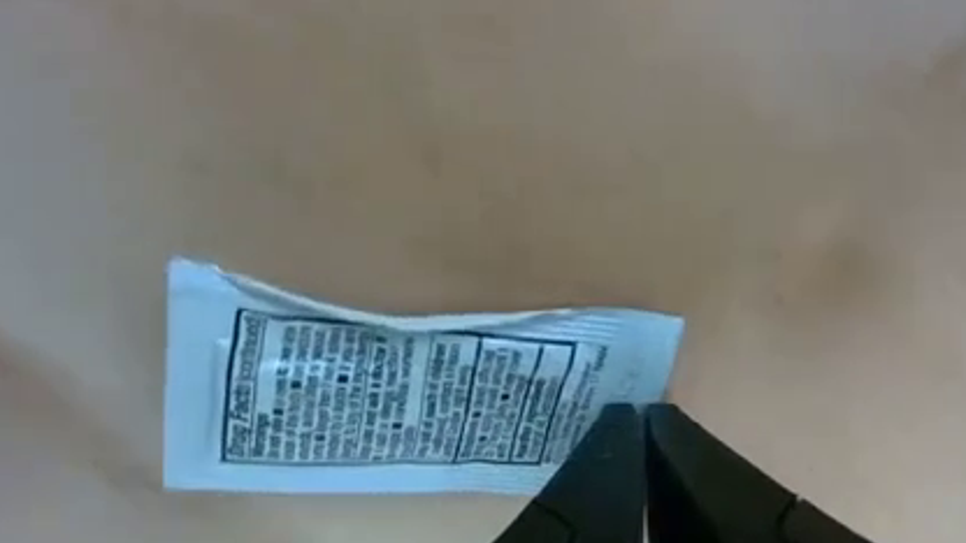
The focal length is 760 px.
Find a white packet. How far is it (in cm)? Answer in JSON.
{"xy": [335, 400], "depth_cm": 10.3}
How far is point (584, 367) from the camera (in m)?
0.105
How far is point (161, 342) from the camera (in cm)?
9.6
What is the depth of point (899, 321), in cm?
10.6
